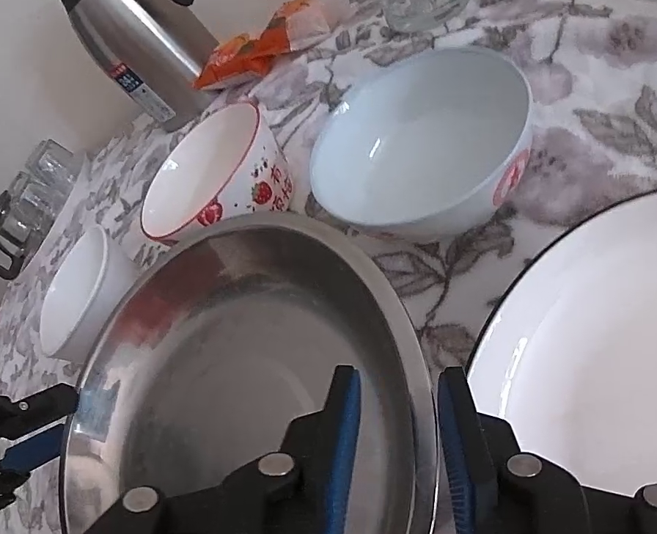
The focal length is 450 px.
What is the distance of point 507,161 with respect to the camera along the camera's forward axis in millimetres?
157

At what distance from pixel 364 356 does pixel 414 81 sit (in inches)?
6.00

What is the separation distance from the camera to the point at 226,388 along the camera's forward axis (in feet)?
0.692

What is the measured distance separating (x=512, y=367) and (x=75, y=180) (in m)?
0.740

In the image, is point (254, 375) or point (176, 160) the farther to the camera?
point (176, 160)

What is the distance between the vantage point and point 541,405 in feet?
0.492

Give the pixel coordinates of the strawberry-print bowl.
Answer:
(215,174)

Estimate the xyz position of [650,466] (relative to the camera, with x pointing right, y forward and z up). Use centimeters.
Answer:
(11.2, 11.9, -7.3)

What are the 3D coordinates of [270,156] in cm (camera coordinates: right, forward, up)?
(-3.8, 27.7, 6.9)

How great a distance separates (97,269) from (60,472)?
213 millimetres

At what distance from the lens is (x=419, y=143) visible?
0.232 meters

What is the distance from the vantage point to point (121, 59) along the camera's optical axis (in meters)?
0.441

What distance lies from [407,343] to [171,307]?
0.159 meters

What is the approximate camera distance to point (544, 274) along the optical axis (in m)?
0.156

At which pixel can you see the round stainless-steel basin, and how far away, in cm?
(252, 390), 20.1 cm

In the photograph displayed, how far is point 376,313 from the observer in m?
0.159

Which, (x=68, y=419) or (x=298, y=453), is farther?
(x=68, y=419)

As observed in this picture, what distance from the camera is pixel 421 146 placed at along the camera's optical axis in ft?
0.755

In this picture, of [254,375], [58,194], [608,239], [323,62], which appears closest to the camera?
[608,239]
